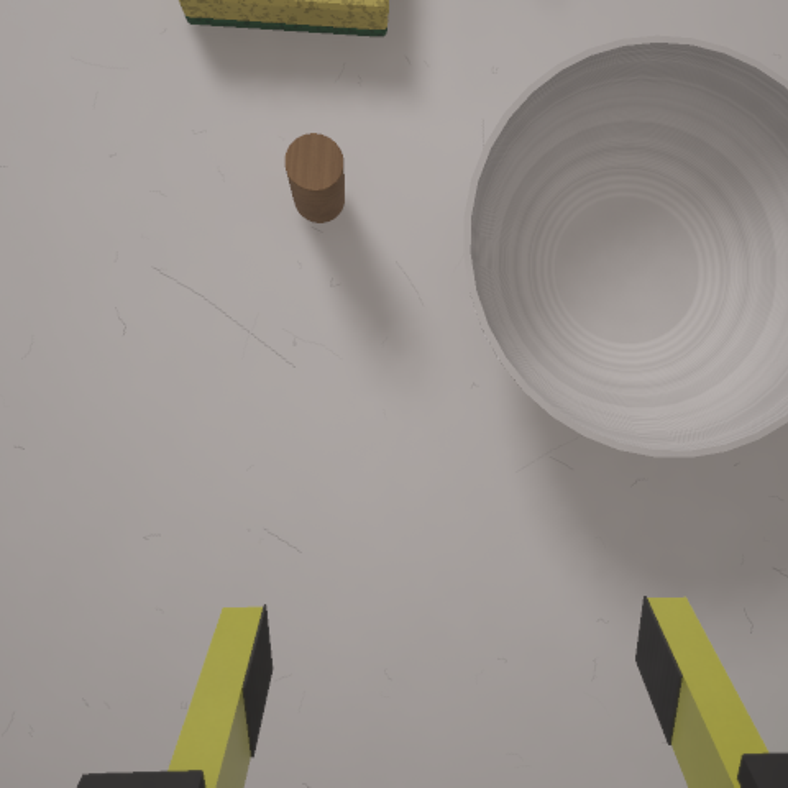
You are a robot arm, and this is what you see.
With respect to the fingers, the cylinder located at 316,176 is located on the left.
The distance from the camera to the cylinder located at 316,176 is 318mm.
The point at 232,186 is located 268mm from the end effector's fingertips.
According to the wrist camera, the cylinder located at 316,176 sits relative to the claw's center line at 74mm up.
